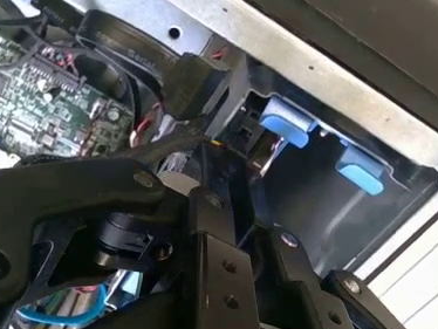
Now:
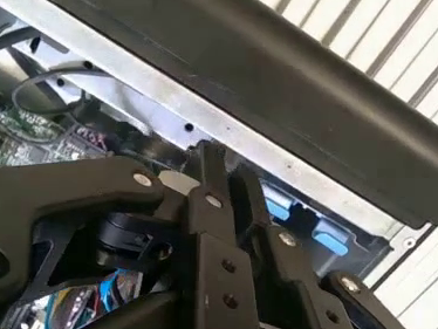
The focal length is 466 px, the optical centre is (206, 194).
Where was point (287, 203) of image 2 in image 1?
[305, 124]
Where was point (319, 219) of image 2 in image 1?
[345, 147]
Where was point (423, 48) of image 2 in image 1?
out of view
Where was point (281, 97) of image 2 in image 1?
out of view
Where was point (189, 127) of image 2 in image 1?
[173, 33]
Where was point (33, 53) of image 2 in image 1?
out of view
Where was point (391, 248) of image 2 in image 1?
out of view
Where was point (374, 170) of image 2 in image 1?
[431, 72]
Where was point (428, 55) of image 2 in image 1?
out of view
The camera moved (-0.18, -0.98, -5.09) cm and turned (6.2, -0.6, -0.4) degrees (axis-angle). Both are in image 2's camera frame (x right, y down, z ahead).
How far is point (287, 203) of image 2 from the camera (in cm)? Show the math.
Match in image 1: (305, 124)
Lens distortion: small
Corrected for the turn = (305, 124) rotated by (-6.2, 0.6, 0.4) degrees = (309, 176)
Disparity in y = 176 - 203 = -27 px
Pixels from centre = 176 - 194 = -18 px
Depth = (focal length * move down - pixels from centre * move ahead) / disparity = (466 * (-0.98) - (-18) * (-5.09)) / (-27) = (-456.68 - 91.62) / (-27) = -548.3 / (-27) = 20.3 cm
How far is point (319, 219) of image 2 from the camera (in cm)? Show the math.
Match in image 1: (345, 147)
Lens distortion: small
Corrected for the turn = (345, 147) rotated by (-6.2, 0.6, 0.4) degrees = (350, 199)
Disparity in x = 350 - 319 = 31 px
Pixels from centre = 350 - 206 = 144 px
Depth = (focal length * move right - pixels from centre * move ahead) / disparity = (466 * (-0.18) - 144 * (-5.09)) / 31 = (-83.88 - (-732.96)) / 31 = 649.08 / 31 = 20.9 cm
